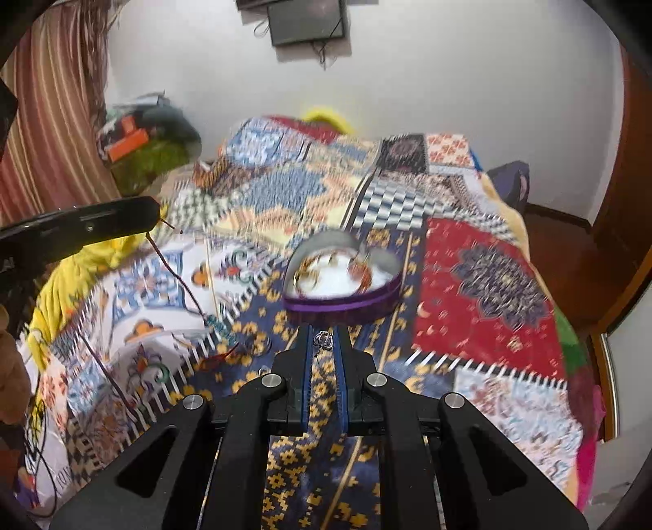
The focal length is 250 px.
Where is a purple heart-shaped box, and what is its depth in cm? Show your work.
Position in the image: (363, 308)
Opposite edges: (284, 278), (401, 278)
Apparent size = 401 - 284 = 117 px
Actual size ~ 9.4 cm
Depth = focal length * actual size / apparent size = 250 * 9.4 / 117 = 20.1 cm
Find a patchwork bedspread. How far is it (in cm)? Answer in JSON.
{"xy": [476, 326], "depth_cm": 17.1}
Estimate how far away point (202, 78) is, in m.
1.15
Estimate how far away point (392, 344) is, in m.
0.17
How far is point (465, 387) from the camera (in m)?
0.13
